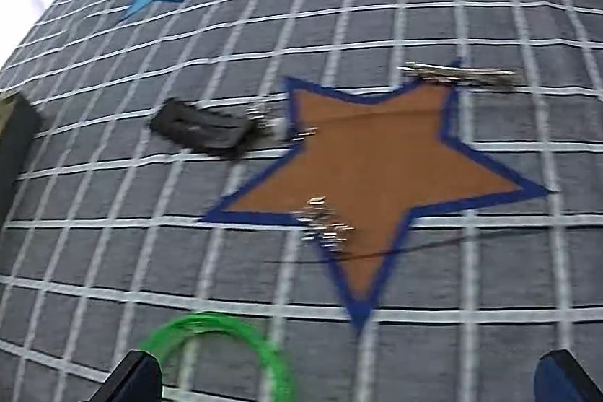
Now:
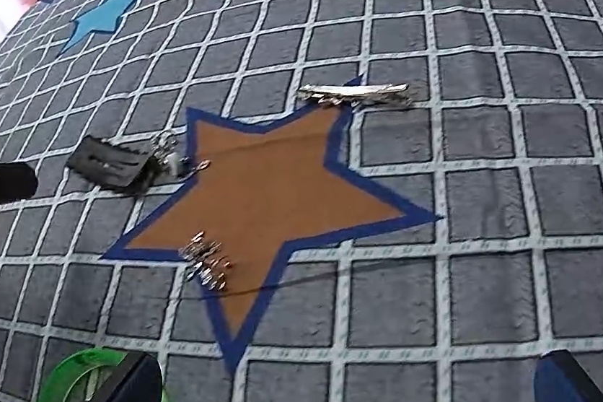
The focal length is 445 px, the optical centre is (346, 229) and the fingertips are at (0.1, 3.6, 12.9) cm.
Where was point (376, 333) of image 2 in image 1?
[504, 295]
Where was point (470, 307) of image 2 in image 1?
[583, 273]
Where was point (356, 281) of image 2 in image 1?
[483, 247]
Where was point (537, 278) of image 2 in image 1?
out of view
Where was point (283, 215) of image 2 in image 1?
[402, 183]
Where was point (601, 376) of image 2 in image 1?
out of view
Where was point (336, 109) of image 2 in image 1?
[443, 87]
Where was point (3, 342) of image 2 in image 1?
[73, 309]
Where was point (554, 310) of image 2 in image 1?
out of view
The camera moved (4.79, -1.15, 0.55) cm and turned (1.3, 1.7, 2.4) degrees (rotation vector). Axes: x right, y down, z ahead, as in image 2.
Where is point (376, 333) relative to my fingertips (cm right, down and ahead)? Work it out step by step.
Match in image 1: (504, 295)
Lens distortion: small
Without the rotation = (504, 295) rotated by (-1.3, -1.7, -2.4) degrees = (493, 298)
Parallax in x = 493 - 376 = 117 px
Pixels from centre = 493 - 346 = 147 px
Depth = (focal length * move right - pixels from centre * move ahead) / parallax = (445 * 4.79 - 147 * 0.55) / 117 = (2131.55 - 80.85) / 117 = 2050.7 / 117 = 17.5 cm
Right of the camera = (x - centre x) * depth / focal length = (376 - 346) * 17.5 / 445 = 1.2 cm
Down from the camera = (y - centre y) * depth / focal length = (333 - 229) * 17.5 / 445 = 4.1 cm
From the fingertips = (right, down, depth) - fingertips = (1.2, 4.1, 17.5) - (0.1, 3.6, 12.9) = (1.1, 0.5, 4.6) cm
Would closing now pinch that exact spot? no
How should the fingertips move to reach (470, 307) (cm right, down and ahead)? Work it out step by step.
Match in image 1: (583, 273)
Lens distortion: too large to triangulate
Estimated depth ≈ 16.3 cm
Right of the camera ≈ 4.7 cm
Down from the camera ≈ 3.0 cm
From the fingertips = (right, down, depth) - fingertips = (4.7, 3.0, 16.3) - (0.1, 3.6, 12.9) = (4.6, -0.6, 3.4) cm
Would closing now pinch that exact spot? no
